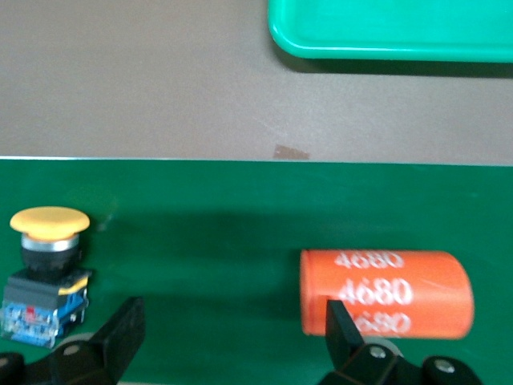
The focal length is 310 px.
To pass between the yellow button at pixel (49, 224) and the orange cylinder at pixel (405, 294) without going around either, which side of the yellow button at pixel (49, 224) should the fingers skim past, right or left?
right
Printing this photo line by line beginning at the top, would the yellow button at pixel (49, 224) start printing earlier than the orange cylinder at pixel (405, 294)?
yes
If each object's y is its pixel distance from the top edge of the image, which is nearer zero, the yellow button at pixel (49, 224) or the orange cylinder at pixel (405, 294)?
the yellow button
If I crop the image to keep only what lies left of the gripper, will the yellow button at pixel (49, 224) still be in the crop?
yes
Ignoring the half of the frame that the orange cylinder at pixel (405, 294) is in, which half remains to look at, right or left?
left
